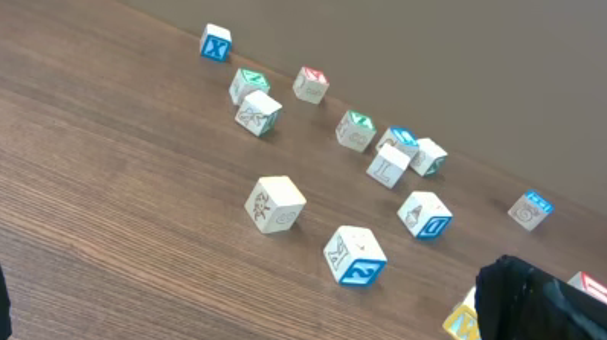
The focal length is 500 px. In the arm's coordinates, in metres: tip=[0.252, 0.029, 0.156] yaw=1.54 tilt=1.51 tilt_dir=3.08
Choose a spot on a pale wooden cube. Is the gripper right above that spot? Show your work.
Pale wooden cube: at (275, 203)
Spot straight below the gripper: below the picture
Error right in the picture ≈ 0.081 m
Error up in the picture ≈ 0.213 m
Picture right, in the arm's axes = (cos(yaw), sin(yaw)) = (cos(1.54), sin(1.54)) = (0.031, 1.000)
Picture up, in the arm's axes = (-sin(yaw), cos(yaw)) = (-1.000, 0.031)
Move = error right × picture right + error up × picture up = 0.081 × (0.031, 1.000) + 0.213 × (-1.000, 0.031) = (-0.210, 0.088) m
Target = tip + move = (0.252, 0.029) + (-0.210, 0.088) = (0.042, 0.117) m
Length of the move = √((-0.210)² + 0.088²) = 0.228 m
Lined up (within 0.02 m)? 0.228 ≥ 0.02, so no
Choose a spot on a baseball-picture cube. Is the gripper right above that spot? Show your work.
Baseball-picture cube: at (424, 214)
Spot straight below the gripper: below the picture
Error right in the picture ≈ 0.232 m
Error up in the picture ≈ 0.268 m
Picture right, in the arm's axes = (cos(yaw), sin(yaw)) = (cos(1.54), sin(1.54)) = (0.031, 1.000)
Picture up, in the arm's axes = (-sin(yaw), cos(yaw)) = (-1.000, 0.031)
Move = error right × picture right + error up × picture up = 0.232 × (0.031, 1.000) + 0.268 × (-1.000, 0.031) = (-0.261, 0.240) m
Target = tip + move = (0.252, 0.029) + (-0.261, 0.240) = (-0.009, 0.269) m
Length of the move = √((-0.261)² + 0.240²) = 0.355 m
Lined up (within 0.02 m)? 0.355 ≥ 0.02, so no
